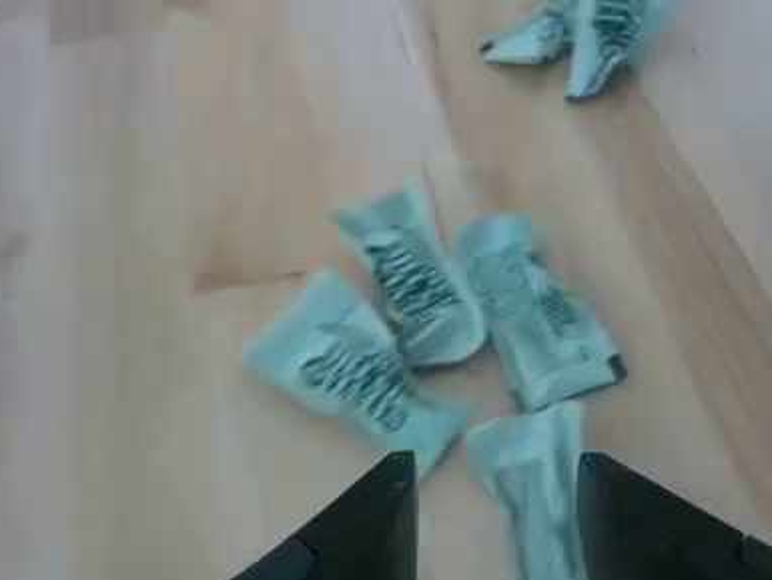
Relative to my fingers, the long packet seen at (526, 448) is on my right.
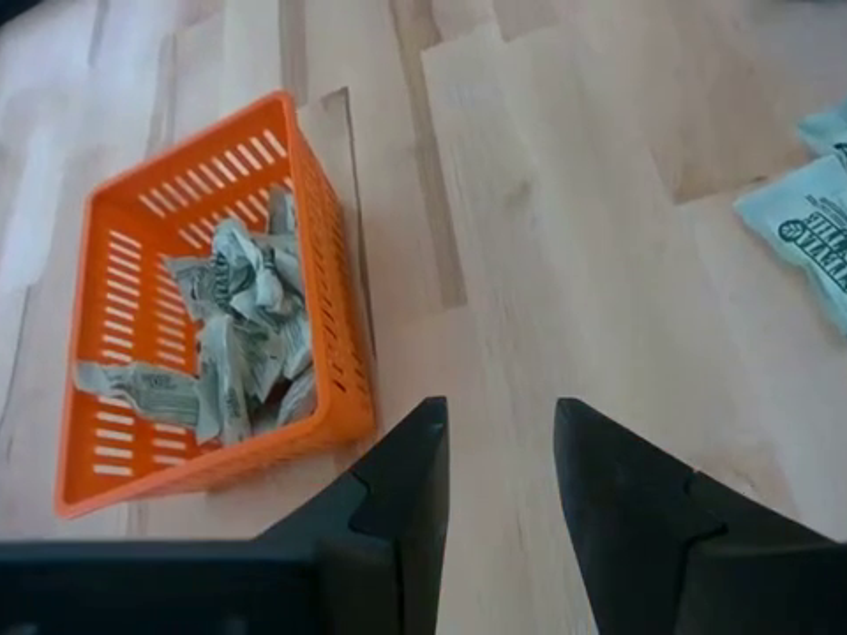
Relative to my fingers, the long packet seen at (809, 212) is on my right.
